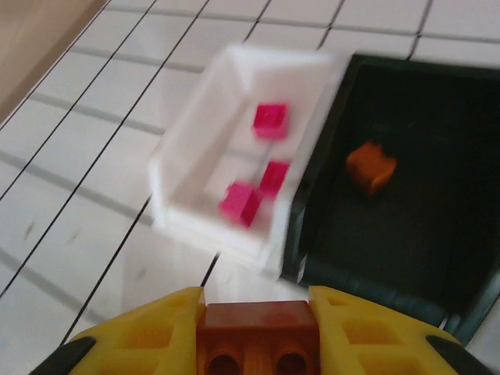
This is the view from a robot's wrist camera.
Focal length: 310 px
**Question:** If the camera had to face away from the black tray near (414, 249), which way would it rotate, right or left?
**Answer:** Left.

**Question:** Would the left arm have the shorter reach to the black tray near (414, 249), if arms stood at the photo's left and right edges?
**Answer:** No.

